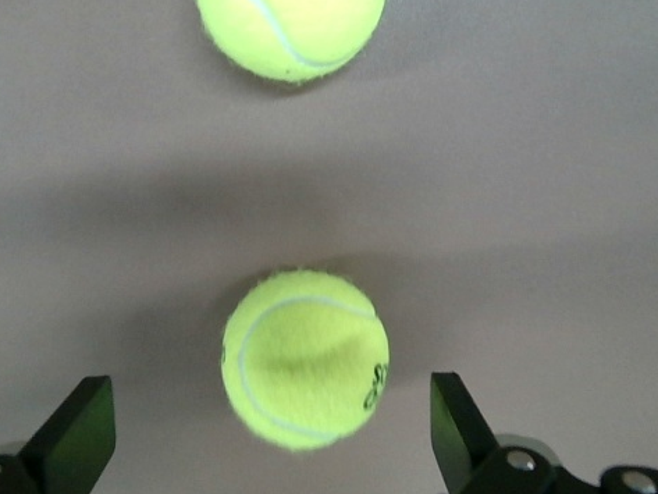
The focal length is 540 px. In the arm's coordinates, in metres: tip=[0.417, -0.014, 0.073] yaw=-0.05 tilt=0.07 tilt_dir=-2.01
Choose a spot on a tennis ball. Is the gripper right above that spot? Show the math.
Tennis ball: pixel (306, 343)
Going straight down, the gripper lands at: (278, 340)
Gap right in the picture: about 0.010 m
Gap up in the picture: about -0.001 m
Picture right, in the arm's axes = (cos(yaw), sin(yaw)) = (cos(-0.05), sin(-0.05)) = (0.999, -0.050)
Picture up, in the arm's axes = (-sin(yaw), cos(yaw)) = (0.050, 0.999)
Move = gap right * picture right + gap up * picture up = 0.010 * (0.999, -0.050) + (-0.001) * (0.050, 0.999) = (0.010, -0.001) m
Target = tip + move = (0.417, -0.014) + (0.010, -0.001) = (0.427, -0.015) m
Distance to move = sqrt(0.010^2 + (-0.001)^2) = 0.010 m
Lined up (within 0.02 m)? 0.010 < 0.02, so yes
